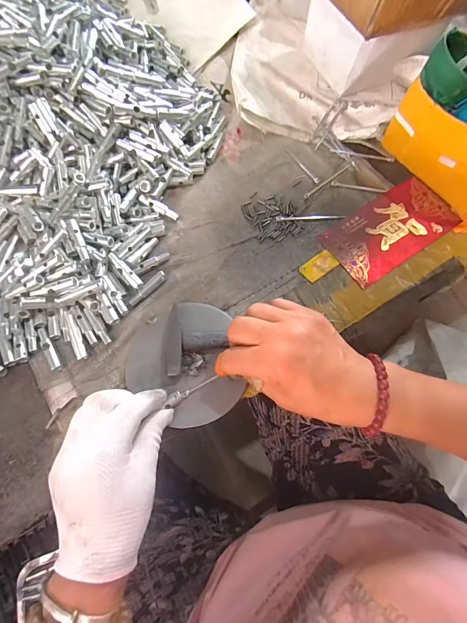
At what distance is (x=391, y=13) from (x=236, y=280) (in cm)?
34.5

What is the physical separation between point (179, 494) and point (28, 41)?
632 mm

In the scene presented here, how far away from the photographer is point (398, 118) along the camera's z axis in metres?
0.42

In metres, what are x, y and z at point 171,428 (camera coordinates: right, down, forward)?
(-0.059, 0.113, 0.318)

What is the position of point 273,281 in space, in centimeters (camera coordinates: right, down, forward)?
(4.7, -3.6, 38.4)

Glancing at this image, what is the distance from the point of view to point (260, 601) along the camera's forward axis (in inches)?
13.24

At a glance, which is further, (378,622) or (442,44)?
(442,44)

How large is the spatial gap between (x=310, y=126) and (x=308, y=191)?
11.3 cm

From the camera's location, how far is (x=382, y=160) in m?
0.45

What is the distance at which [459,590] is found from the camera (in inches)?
8.49

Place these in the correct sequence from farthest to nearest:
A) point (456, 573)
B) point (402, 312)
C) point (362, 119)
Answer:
point (402, 312)
point (362, 119)
point (456, 573)

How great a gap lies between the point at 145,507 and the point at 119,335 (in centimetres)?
16.9

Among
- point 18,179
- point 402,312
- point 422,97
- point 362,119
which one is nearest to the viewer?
point 422,97

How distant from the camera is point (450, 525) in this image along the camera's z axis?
38.0 cm

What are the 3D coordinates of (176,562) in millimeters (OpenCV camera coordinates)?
(-74, 322, 422)

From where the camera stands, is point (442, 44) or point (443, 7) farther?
point (443, 7)

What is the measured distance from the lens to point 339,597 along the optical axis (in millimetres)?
254

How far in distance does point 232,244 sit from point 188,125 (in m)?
0.18

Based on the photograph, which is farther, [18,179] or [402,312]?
[402,312]

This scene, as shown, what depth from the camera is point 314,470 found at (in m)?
0.43

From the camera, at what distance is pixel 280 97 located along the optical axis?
1.600ft

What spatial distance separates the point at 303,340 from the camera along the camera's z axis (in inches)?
10.21

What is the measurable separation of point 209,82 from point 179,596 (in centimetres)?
70.7
